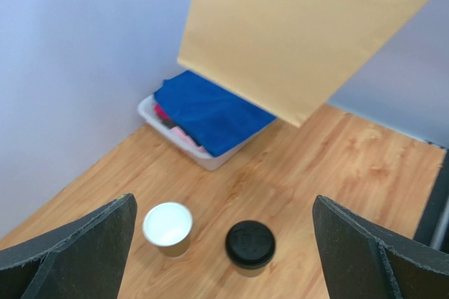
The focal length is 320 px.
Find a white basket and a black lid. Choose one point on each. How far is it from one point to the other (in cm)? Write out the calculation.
White basket: at (148, 111), depth ≈ 76.1 cm
Black lid: at (250, 239), depth ≈ 53.9 cm
Offset in the image plane ≈ 34.2 cm
Depth offset = 76.1 − 53.9 = 22.2 cm
Total distance = √(offset in the image plane² + depth offset²) = √(34.2² + 22.2²) = 40.8 cm
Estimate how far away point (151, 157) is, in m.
0.80
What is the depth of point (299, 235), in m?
0.65
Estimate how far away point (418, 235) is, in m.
0.65
